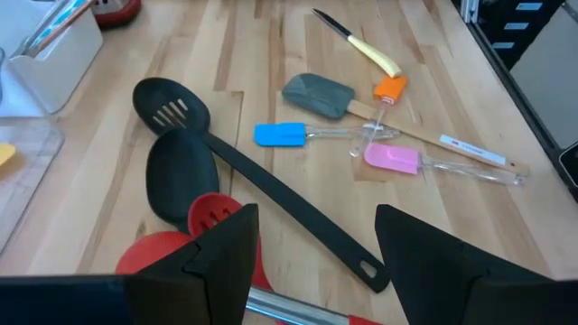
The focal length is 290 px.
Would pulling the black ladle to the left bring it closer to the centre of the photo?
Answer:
No
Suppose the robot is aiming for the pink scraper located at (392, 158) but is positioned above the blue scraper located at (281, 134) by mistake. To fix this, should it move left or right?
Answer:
Right
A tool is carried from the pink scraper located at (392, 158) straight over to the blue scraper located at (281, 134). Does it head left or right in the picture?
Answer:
Left
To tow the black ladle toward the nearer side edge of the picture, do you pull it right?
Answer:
No
